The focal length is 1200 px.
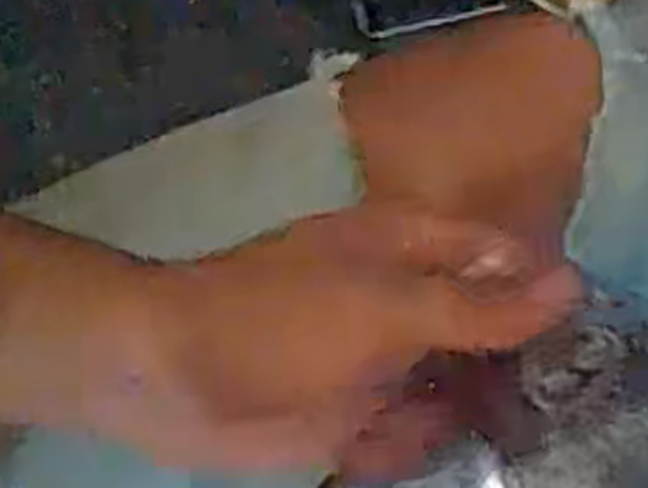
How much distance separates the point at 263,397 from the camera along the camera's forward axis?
0.35 m

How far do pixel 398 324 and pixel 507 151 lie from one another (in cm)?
13.1

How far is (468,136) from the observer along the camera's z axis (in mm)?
449

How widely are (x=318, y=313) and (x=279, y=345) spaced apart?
0.052 ft

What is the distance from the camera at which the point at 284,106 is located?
0.47 m

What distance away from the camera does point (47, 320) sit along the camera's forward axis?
37.5cm

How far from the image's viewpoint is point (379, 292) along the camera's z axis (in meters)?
0.34

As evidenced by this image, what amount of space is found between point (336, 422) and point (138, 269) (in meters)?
0.07

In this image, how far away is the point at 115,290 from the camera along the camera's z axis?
1.210 ft

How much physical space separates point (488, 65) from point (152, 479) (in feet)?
0.66

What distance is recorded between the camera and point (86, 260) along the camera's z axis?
37.1cm

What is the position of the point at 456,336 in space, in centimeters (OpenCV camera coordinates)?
(3.7, 2.6, 34.0)

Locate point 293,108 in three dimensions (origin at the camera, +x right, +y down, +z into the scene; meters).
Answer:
(-0.012, -0.053, 0.470)

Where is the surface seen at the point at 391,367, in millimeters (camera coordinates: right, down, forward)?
(19, 34, 344)

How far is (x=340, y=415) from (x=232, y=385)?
3.2 centimetres

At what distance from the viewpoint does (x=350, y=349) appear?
13.52 inches

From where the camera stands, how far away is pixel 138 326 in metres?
0.36

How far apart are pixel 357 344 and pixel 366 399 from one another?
19mm
